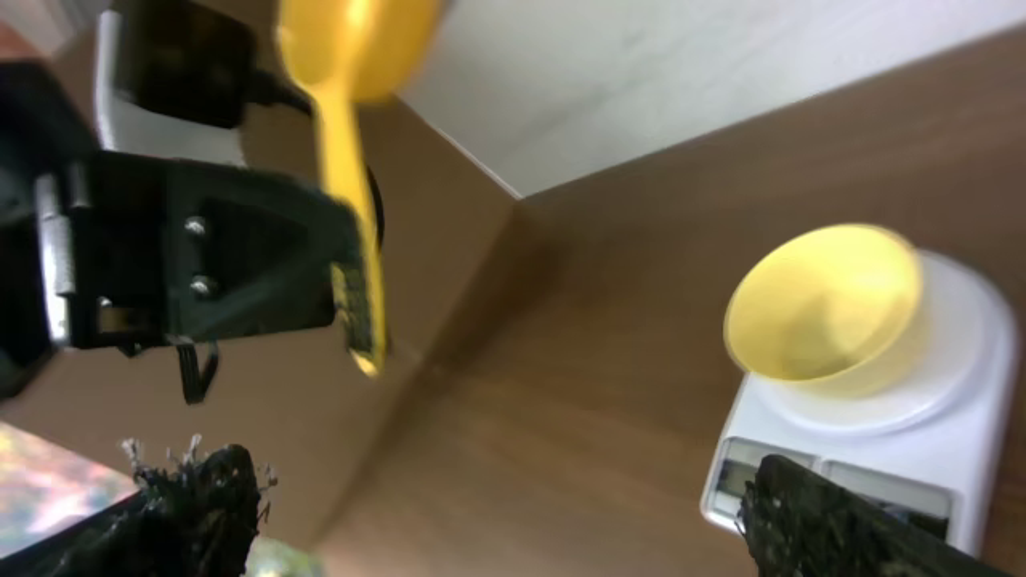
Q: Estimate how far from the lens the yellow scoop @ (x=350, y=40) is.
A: 16.8 centimetres.
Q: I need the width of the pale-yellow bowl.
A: 11.5 centimetres.
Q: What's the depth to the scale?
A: 29.8 centimetres.
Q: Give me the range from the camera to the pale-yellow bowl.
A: 36.1 centimetres.
